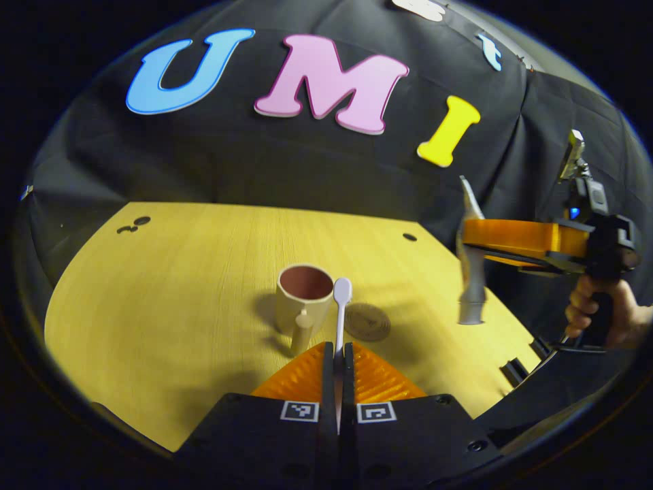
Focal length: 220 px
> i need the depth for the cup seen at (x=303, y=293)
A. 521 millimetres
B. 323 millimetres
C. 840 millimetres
B. 323 millimetres
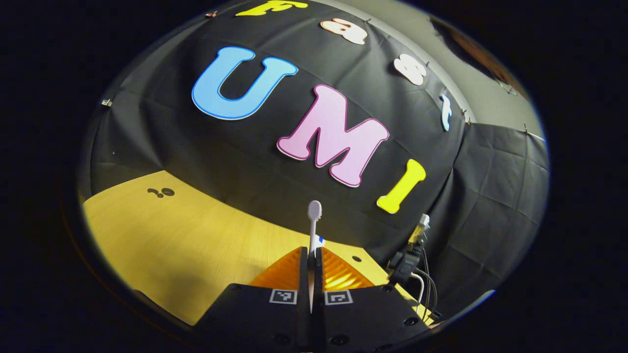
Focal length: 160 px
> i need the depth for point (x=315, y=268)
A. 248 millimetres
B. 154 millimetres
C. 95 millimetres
C. 95 millimetres
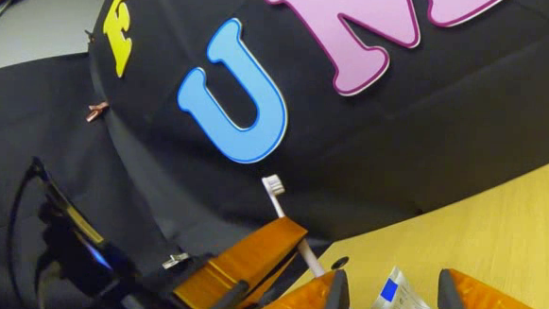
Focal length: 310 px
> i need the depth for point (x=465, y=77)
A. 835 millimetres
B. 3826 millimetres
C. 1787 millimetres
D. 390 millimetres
D. 390 millimetres
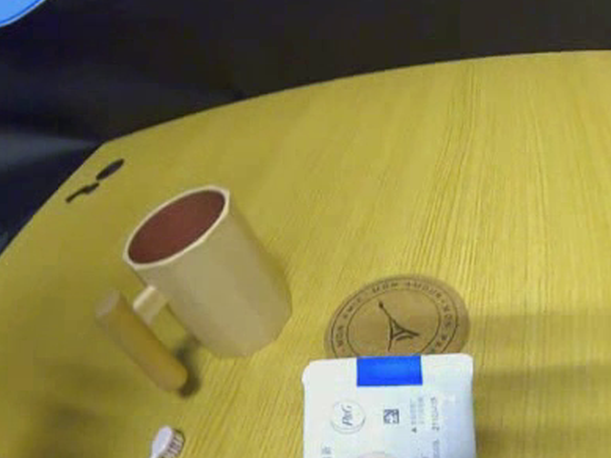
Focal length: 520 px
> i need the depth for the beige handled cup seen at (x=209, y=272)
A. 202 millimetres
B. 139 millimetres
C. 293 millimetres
C. 293 millimetres
